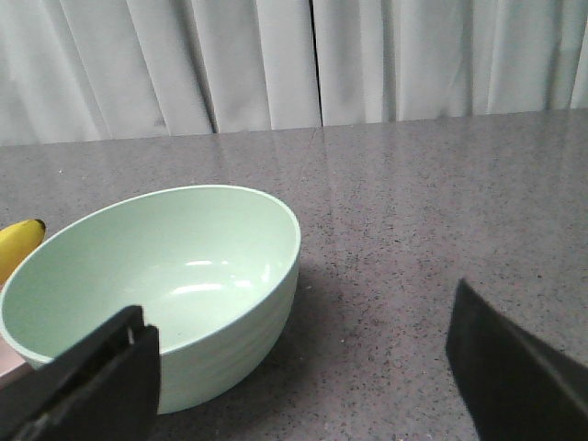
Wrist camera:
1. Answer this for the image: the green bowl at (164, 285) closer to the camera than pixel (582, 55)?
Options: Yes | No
Yes
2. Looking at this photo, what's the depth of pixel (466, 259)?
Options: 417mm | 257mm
417mm
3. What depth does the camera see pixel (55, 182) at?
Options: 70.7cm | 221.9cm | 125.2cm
70.7cm
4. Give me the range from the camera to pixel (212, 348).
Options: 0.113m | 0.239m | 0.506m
0.239m
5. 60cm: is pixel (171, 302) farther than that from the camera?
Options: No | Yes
No
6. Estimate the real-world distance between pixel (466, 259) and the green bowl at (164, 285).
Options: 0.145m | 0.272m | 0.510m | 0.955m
0.272m
